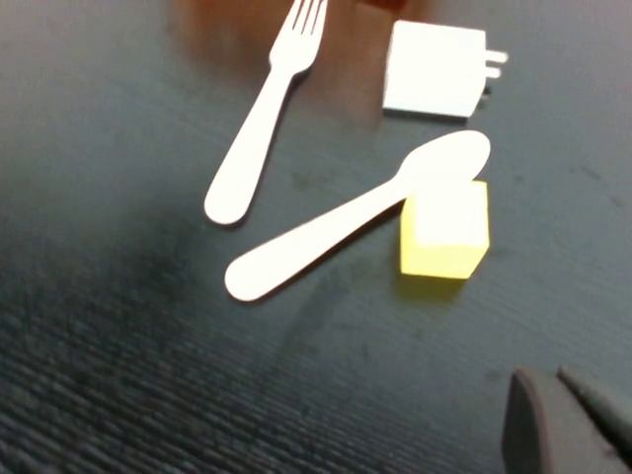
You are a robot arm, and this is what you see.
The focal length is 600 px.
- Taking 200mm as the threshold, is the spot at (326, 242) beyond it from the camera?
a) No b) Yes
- b)
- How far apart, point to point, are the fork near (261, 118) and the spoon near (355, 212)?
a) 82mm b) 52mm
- a)
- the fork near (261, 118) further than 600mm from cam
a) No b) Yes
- a)
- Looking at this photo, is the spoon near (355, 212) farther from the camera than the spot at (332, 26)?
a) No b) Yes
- a)
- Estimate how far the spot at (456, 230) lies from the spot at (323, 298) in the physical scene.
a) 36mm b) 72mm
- b)
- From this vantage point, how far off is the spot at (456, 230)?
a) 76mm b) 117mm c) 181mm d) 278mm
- d)
